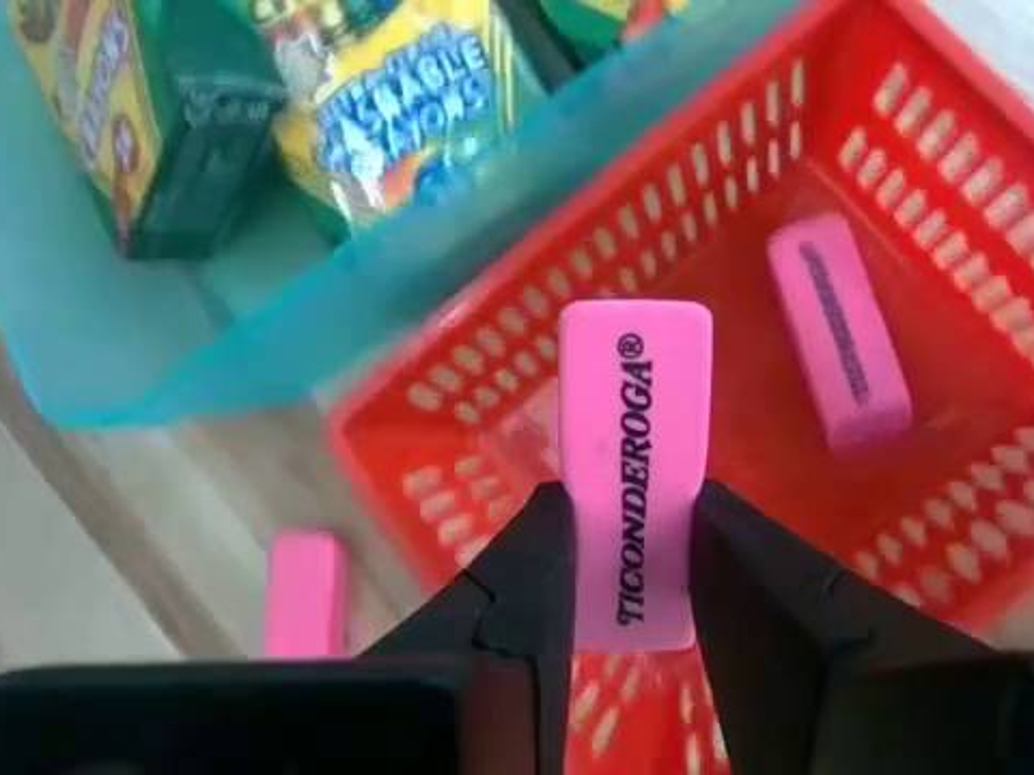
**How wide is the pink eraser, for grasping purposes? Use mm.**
around 19 millimetres

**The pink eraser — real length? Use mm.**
around 51 millimetres

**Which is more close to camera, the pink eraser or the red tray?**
the pink eraser

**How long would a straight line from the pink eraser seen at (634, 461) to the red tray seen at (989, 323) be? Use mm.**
around 124 millimetres

